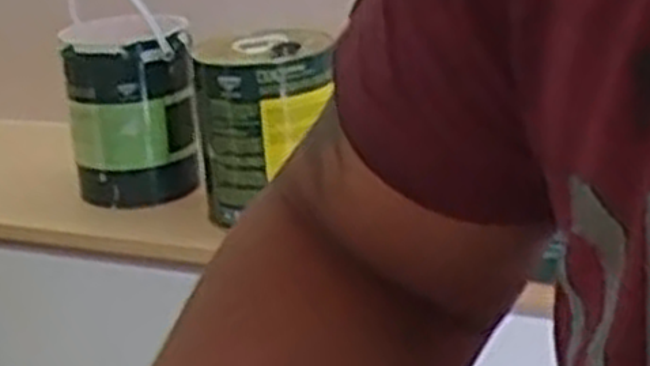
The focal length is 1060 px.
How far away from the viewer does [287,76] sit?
113.8 cm

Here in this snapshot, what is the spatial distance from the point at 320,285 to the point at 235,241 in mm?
41

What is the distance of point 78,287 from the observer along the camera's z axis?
6.448ft

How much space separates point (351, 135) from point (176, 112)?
3.135 feet

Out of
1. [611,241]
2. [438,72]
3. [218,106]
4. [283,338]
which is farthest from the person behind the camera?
[218,106]

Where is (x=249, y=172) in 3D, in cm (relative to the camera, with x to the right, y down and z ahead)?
(-8.6, -1.2, 118.7)

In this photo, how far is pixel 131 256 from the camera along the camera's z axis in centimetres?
123.0

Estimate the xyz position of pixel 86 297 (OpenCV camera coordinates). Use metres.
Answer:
(-0.457, 0.219, 1.982)

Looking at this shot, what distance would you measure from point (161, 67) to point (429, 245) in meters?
0.922

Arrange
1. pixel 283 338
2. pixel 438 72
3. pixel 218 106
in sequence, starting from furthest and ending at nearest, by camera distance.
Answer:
pixel 218 106 → pixel 283 338 → pixel 438 72

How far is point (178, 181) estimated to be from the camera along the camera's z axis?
4.190 feet

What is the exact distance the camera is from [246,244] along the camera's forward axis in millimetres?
373

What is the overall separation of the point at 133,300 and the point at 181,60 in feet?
3.044

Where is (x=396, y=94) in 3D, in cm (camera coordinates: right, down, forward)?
(2.0, -2.5, 30.7)

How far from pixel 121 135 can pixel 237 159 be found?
176 millimetres

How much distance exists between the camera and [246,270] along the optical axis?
1.194 ft

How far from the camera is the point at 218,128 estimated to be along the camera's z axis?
3.762ft

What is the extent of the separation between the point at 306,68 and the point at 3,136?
2.015ft

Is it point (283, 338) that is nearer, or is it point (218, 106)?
point (283, 338)

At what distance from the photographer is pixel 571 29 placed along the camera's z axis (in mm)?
235

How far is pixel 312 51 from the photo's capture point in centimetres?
115.8

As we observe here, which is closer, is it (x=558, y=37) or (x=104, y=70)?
(x=558, y=37)

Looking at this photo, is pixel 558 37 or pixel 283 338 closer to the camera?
pixel 558 37
